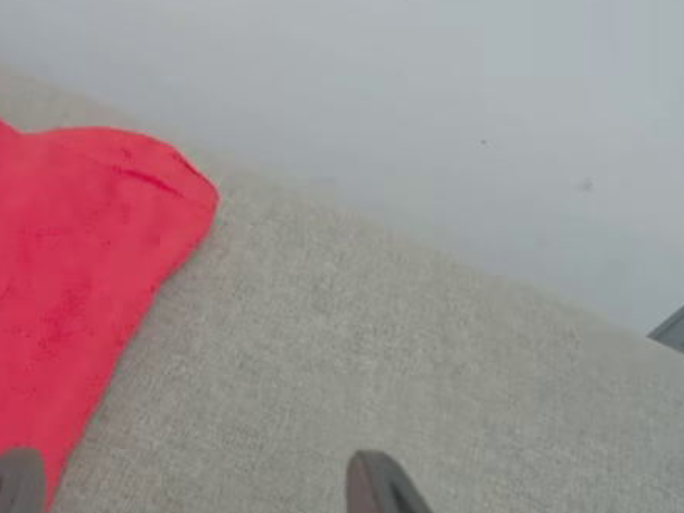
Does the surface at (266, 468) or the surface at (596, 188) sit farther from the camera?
The surface at (596, 188)

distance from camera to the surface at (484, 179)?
About 50.3cm

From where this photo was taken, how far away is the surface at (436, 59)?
About 45.1cm

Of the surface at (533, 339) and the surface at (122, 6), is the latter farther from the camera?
Yes

